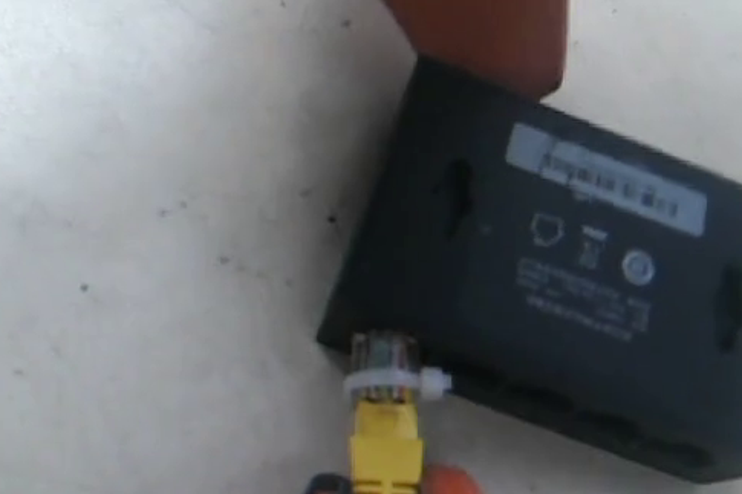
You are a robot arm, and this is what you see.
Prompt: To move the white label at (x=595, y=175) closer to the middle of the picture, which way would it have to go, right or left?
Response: left

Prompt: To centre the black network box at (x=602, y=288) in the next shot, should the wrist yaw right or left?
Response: right

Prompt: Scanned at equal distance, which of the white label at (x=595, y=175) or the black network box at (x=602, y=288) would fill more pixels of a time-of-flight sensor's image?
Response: the black network box

